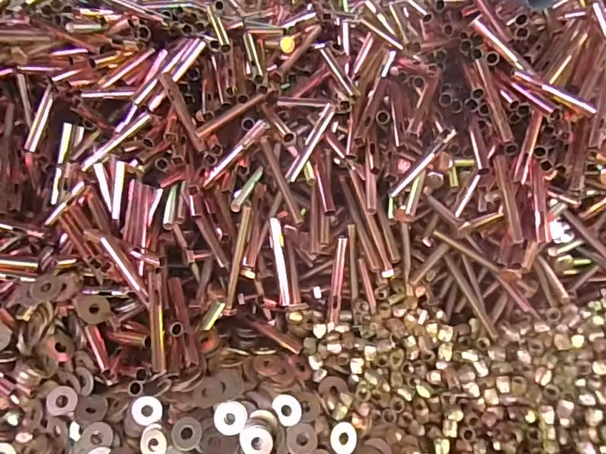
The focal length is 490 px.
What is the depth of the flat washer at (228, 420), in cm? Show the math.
Edge pixels: (230, 401), (230, 435)
Real size ~ 2.8 cm
Size in pixels = 435 - 401 = 34 px
Distance from the camera = focal length * real size / size in pixels = 490 * 2.8 / 34 = 40.4 cm
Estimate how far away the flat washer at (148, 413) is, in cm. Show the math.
Edge pixels: (130, 411), (163, 411)
Real size ~ 2.7 cm
Size in pixels = 163 - 130 = 33 px
Distance from the camera = focal length * real size / size in pixels = 490 * 2.7 / 33 = 40.1 cm
